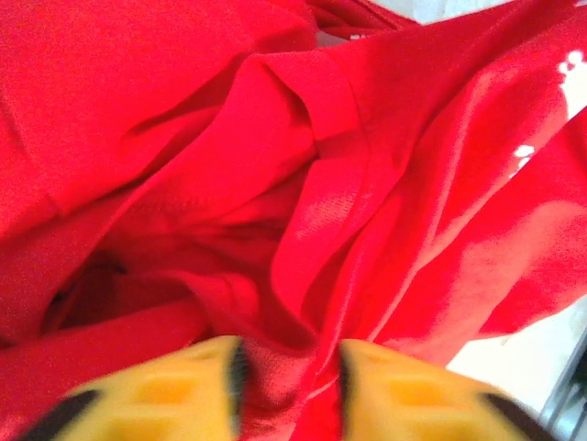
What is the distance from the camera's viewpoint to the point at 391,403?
0.203ft

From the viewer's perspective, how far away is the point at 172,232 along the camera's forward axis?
13.0 cm

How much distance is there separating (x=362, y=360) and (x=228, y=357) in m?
0.029

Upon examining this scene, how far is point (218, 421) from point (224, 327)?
1.31 inches

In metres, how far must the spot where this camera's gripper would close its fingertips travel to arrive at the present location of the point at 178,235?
0.062

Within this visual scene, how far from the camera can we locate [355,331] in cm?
10.3

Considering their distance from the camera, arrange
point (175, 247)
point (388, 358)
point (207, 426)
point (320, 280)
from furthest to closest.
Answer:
point (175, 247) → point (320, 280) → point (388, 358) → point (207, 426)

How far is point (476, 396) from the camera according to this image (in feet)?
0.207

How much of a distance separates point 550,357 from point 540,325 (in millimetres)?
28

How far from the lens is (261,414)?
0.290 ft

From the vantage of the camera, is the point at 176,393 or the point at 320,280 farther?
the point at 320,280

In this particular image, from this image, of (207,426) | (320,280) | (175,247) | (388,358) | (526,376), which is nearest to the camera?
(207,426)

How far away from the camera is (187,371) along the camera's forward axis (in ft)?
0.237

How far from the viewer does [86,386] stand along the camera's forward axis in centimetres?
6.6

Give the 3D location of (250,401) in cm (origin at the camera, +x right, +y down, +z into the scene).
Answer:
(-0.9, 4.4, 8.9)

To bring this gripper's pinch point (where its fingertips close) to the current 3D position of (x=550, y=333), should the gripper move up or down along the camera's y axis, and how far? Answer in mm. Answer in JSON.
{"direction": "down", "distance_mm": 56}

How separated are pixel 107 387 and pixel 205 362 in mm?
19

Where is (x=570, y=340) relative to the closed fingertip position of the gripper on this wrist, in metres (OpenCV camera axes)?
(0.241, 0.065, 0.211)

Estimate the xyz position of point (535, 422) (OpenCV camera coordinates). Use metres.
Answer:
(0.040, 0.032, 0.057)

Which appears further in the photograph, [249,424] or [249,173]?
[249,173]

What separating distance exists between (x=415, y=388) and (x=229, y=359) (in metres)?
0.039

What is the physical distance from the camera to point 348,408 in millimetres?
78

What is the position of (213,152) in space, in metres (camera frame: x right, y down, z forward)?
(-0.025, -0.024, 0.121)

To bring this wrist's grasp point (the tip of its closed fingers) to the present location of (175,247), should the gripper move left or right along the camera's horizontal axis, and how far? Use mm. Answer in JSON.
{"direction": "left", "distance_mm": 41}

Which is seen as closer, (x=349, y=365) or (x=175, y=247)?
(x=349, y=365)

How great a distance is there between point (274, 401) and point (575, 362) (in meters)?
0.336

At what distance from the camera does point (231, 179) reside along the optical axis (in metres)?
0.125
